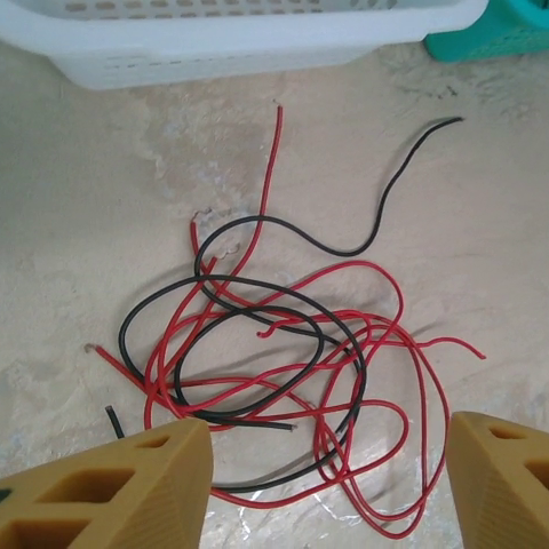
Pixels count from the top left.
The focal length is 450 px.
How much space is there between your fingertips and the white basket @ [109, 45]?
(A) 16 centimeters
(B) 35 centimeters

A

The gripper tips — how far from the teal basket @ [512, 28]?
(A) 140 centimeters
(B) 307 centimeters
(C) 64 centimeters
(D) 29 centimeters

D

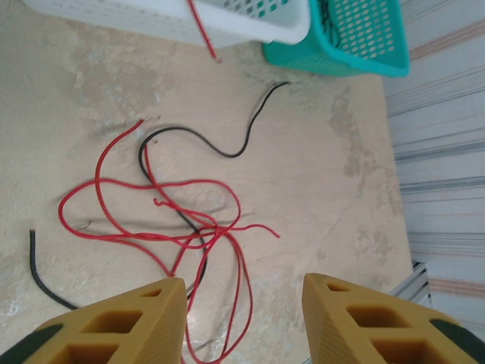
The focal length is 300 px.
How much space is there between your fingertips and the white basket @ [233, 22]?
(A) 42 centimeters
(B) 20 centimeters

B

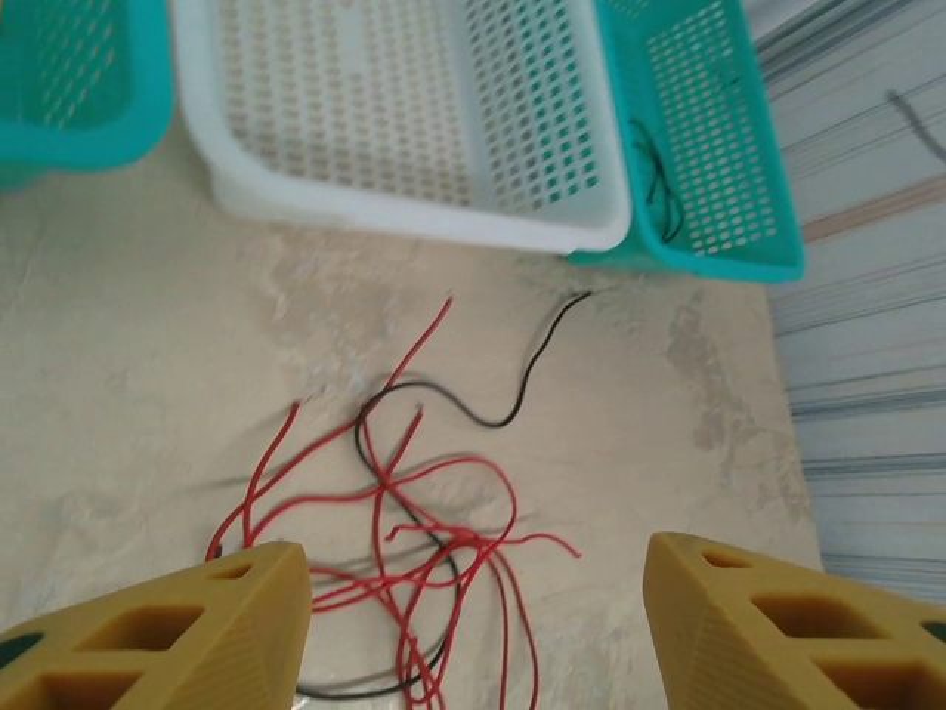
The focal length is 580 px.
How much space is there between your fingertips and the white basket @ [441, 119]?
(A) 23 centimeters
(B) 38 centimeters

B

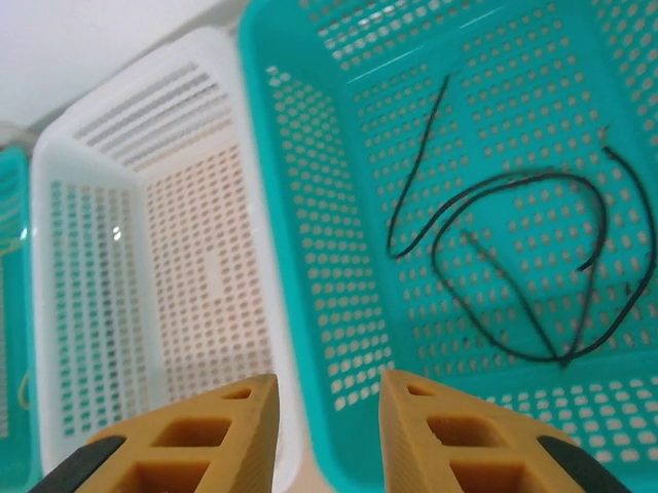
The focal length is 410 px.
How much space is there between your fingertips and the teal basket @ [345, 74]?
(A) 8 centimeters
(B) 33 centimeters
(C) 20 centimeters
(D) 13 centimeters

B

